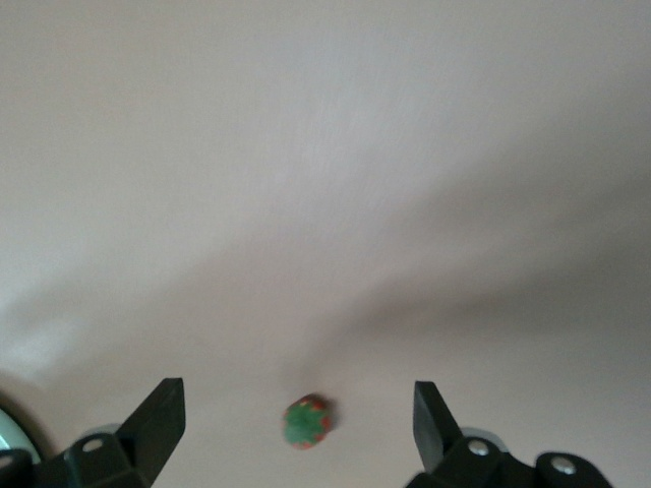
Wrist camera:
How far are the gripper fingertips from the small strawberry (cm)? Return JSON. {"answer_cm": 11.9}
